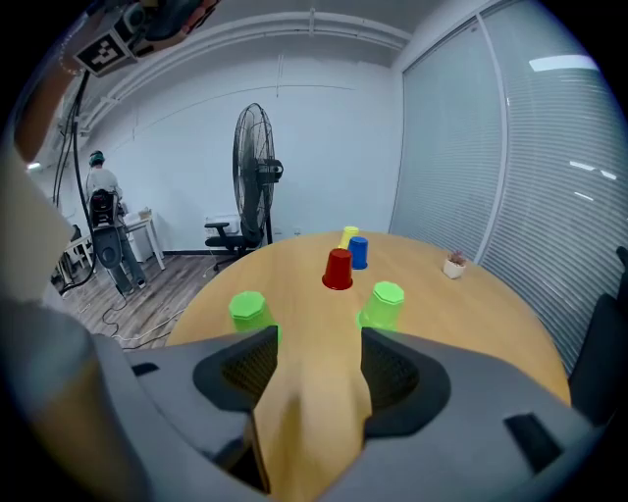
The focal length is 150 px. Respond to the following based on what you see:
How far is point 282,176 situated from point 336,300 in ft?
5.61

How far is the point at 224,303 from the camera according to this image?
265 mm

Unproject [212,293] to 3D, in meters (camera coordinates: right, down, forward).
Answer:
(-0.233, 0.087, 0.286)

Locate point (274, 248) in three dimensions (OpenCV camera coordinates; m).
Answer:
(-0.147, -0.022, 0.504)

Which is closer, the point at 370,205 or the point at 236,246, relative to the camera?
the point at 236,246

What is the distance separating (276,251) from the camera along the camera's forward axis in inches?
19.00

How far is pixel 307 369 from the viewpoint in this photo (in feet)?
0.56

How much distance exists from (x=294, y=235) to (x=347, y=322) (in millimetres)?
1783

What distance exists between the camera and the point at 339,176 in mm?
1567

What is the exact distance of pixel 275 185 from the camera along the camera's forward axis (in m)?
1.65

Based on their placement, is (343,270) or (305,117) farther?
(305,117)

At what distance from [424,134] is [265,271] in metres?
1.58

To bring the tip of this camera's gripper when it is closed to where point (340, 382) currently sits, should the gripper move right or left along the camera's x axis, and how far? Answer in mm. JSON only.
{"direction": "right", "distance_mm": 38}

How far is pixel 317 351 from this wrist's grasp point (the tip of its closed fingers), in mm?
125

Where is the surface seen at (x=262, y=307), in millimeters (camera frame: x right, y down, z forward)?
(-67, 65, 172)

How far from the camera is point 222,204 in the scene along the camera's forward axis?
1.69 meters

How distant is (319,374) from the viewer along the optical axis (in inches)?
6.45

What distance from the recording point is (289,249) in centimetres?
49.8

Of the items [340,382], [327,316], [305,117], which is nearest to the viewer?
[340,382]

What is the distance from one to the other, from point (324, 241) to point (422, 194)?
1099mm

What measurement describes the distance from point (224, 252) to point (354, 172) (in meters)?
2.09

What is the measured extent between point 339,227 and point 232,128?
1799 millimetres

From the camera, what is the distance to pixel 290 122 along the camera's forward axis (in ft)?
4.24

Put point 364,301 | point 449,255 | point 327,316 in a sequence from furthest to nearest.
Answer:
1. point 449,255
2. point 364,301
3. point 327,316

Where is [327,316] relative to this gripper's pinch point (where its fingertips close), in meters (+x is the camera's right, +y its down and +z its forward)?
(0.026, 0.058, 0.148)

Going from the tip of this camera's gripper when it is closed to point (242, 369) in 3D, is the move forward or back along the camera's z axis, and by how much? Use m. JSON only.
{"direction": "back", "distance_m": 0.050}

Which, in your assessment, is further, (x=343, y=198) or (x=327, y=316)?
(x=343, y=198)
